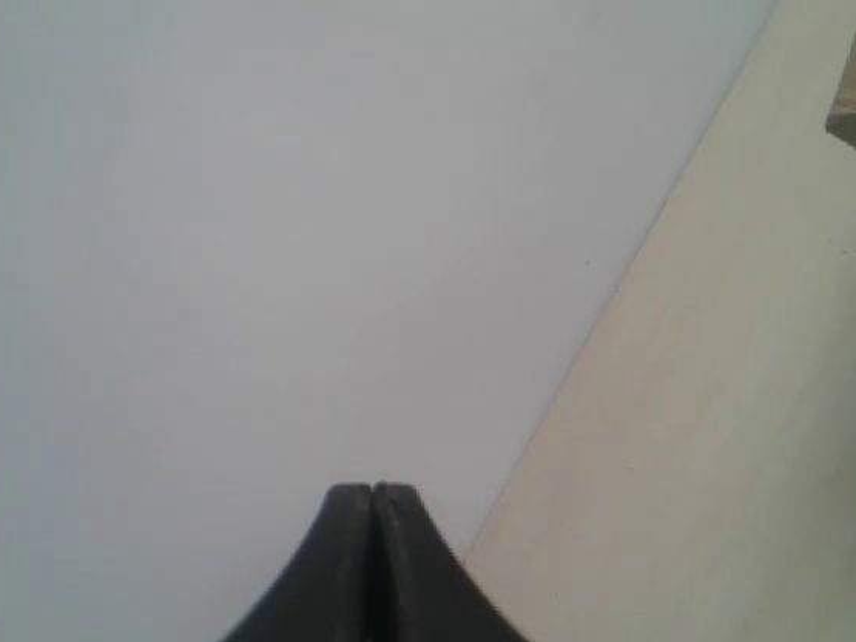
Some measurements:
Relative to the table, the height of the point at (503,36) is 19 cm.
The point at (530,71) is 15 cm above the table.
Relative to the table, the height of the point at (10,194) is 50 cm.
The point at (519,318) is 7 cm above the table.
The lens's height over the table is 26 cm.
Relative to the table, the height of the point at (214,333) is 31 cm.
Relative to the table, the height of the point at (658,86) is 5 cm.
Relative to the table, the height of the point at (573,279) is 4 cm.
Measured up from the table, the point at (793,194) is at 0 cm.
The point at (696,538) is 0 cm above the table.
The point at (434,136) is 20 cm above the table.
